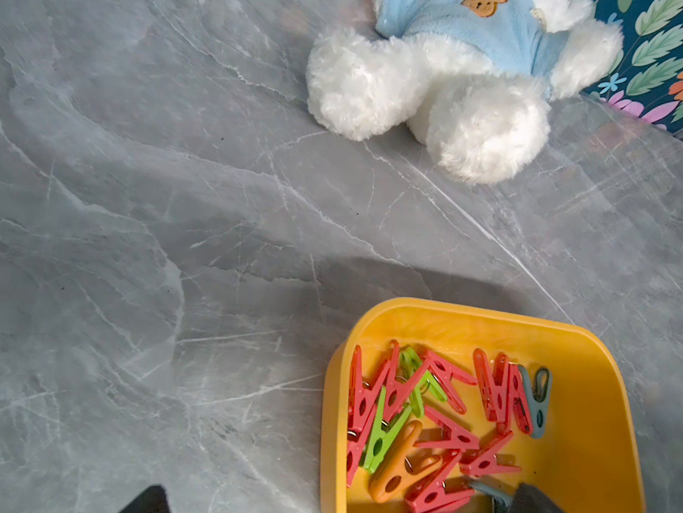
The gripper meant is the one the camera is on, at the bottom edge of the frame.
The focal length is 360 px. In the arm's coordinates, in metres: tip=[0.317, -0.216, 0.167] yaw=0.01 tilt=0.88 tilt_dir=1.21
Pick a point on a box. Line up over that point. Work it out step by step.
Box: pixel (462, 311)
Spot straight below the gripper: (251, 461)
Offset right in the image ≈ 0.121 m
Offset up in the image ≈ 0.089 m
Image right, in the arm's axes = (cos(yaw), sin(yaw)) = (cos(0.01), sin(0.01)) = (1.000, 0.010)
Image up, in the arm's axes = (-sin(yaw), cos(yaw)) = (-0.010, 1.000)
Move = offset right * image right + offset up * image up = 0.121 * (1.000, 0.010) + 0.089 * (-0.010, 1.000) = (0.120, 0.090) m
New position = tip + move = (0.317, -0.216) + (0.120, 0.090) = (0.437, -0.126) m
Length of the move = sqrt(0.120^2 + 0.090^2) = 0.150 m
Lined up before moving (within 0.02 m)? 0.150 >= 0.02, so no
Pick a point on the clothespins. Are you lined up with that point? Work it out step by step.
Clothespins: pixel (458, 440)
Spot straight below the gripper: (251, 461)
Offset right in the image ≈ 0.154 m
Offset up in the image ≈ 0.010 m
Image right, in the arm's axes = (cos(yaw), sin(yaw)) = (cos(0.01), sin(0.01)) = (1.000, 0.010)
Image up, in the arm's axes = (-sin(yaw), cos(yaw)) = (-0.010, 1.000)
Move = offset right * image right + offset up * image up = 0.154 * (1.000, 0.010) + 0.010 * (-0.010, 1.000) = (0.154, 0.012) m
New position = tip + move = (0.317, -0.216) + (0.154, 0.012) = (0.471, -0.204) m
Length of the move = sqrt(0.154^2 + 0.012^2) = 0.154 m
Lined up (within 0.02 m)? 0.154 >= 0.02, so no
